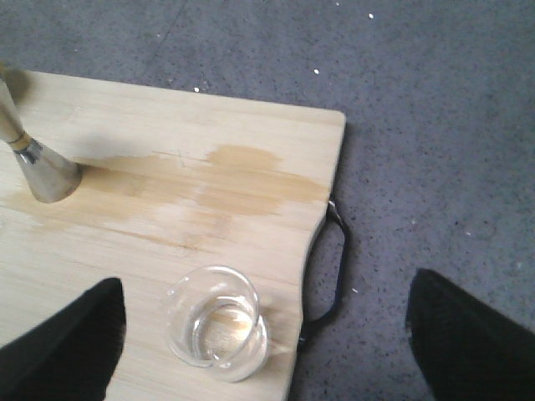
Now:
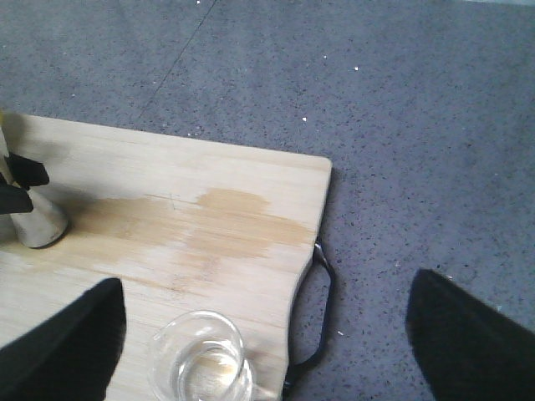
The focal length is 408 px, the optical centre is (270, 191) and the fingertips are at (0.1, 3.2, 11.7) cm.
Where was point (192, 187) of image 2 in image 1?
[201, 144]
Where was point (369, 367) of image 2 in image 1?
[384, 324]
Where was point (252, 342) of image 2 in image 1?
[266, 299]
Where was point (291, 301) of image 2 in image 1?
[304, 258]
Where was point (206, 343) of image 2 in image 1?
[220, 298]
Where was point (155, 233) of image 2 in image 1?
[164, 191]
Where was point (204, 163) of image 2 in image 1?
[213, 119]
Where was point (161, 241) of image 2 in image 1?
[172, 199]
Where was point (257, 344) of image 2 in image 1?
[270, 301]
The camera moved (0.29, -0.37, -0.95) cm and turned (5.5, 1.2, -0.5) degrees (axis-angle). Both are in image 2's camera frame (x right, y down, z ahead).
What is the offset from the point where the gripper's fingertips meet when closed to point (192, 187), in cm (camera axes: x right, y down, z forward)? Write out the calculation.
Same point in image 1: (201, 144)
Lens distortion: small
Corrected for the turn = (201, 144) rotated by (-5.5, -1.2, 0.5) degrees = (193, 183)
Shift in y = 183 - 187 = -4 px, too small to triangulate
Depth: about 35.3 cm
Right of the camera = (x - centre x) * depth / focal length = (192 - 270) * 35.3 / 408 = -6.7 cm
Down from the camera = (y - centre y) * depth / focal length = (187 - 191) * 35.3 / 408 = -0.3 cm
Offset = (right, down, depth) - fingertips = (-6.7, -0.3, 35.3) - (0.1, 3.2, 11.7) = (-6.8, -3.5, 23.6) cm
Would closing now pinch that exact spot? no
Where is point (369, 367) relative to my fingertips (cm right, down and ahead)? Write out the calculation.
Same point in image 1: (384, 324)
Lens distortion: small
Corrected for the turn = (384, 324) rotated by (-5.5, -1.2, 0.5) degrees = (378, 369)
Shift in x = 378 - 369 = 9 px, too small to triangulate
Depth: about 27.0 cm
Right of the camera: about 6.4 cm
Down from the camera: about 11.5 cm
Offset = (right, down, depth) - fingertips = (6.4, 11.5, 27.0) - (0.1, 3.2, 11.7) = (6.3, 8.3, 15.3) cm
Would closing now pinch that exact spot? no
